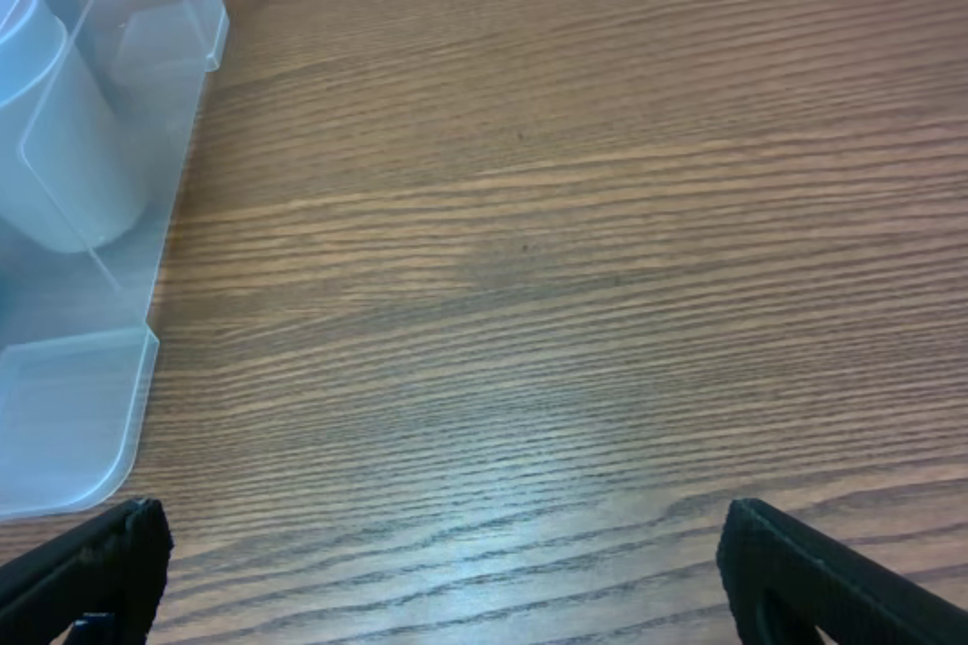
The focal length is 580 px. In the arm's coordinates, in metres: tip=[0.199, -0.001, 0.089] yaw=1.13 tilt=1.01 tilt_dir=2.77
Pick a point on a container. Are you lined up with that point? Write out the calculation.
Container: pixel (36, 92)
Spot straight below the gripper: (473, 609)
Gap right in the image ≈ -0.140 m
Gap up in the image ≈ 0.152 m
Image right, in the arm's axes = (cos(yaw), sin(yaw)) = (cos(1.13), sin(1.13)) = (0.427, 0.904)
Image up, in the arm's axes = (-sin(yaw), cos(yaw)) = (-0.904, 0.427)
Move = gap right · image right + gap up · image up = -0.140 · (0.427, 0.904) + 0.152 · (-0.904, 0.427) = (-0.197, -0.062) m
Target = tip + move = (0.199, -0.001) + (-0.197, -0.062) = (0.002, -0.063) m
Distance to move = √((-0.197)² + (-0.062)²) = 0.207 m
Lined up (within 0.02 m)? 0.207 ≥ 0.02, so no
